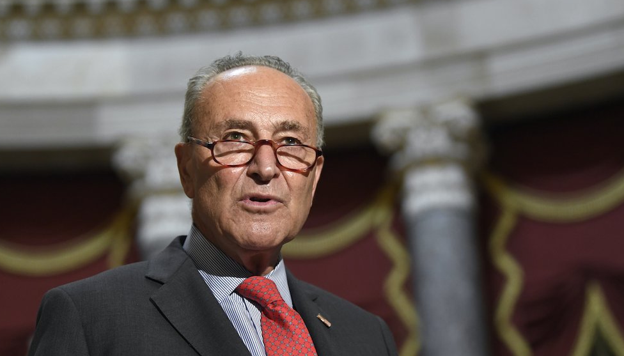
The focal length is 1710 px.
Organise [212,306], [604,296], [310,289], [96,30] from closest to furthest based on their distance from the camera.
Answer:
[212,306] < [310,289] < [604,296] < [96,30]

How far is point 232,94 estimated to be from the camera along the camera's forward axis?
3.40m

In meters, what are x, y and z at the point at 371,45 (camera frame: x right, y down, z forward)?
(0.49, -1.08, 13.89)

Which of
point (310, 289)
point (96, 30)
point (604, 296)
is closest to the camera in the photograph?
point (310, 289)

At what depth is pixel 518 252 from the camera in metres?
13.1

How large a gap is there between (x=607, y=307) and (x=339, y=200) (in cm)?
297

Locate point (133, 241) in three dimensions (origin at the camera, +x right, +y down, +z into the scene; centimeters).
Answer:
(-153, 54, 1465)

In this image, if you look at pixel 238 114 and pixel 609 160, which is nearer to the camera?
pixel 238 114

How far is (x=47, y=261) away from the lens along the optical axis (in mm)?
14397

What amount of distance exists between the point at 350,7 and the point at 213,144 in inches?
423

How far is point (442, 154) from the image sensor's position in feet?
42.0

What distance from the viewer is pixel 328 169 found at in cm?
1440

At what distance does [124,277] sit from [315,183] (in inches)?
22.5

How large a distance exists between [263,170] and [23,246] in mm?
11514

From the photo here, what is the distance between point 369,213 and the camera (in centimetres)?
1391

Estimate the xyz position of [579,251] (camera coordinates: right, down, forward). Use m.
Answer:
(1.99, 0.55, 12.68)

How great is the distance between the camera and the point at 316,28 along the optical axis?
557 inches

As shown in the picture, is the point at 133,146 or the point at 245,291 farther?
the point at 133,146

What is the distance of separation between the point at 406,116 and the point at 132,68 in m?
2.69

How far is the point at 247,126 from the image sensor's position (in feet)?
11.0

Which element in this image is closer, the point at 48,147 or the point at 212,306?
the point at 212,306

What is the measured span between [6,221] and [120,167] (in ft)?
4.76

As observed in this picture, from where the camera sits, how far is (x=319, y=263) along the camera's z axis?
13.9 meters
